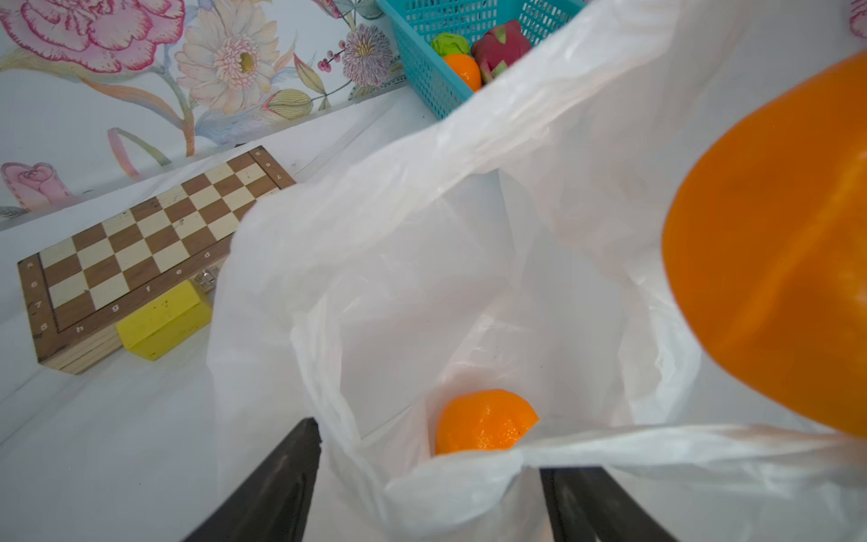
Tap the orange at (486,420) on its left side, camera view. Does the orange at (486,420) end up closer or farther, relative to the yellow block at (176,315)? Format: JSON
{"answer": "farther"}
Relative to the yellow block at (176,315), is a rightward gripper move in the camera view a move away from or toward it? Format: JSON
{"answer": "away from"}
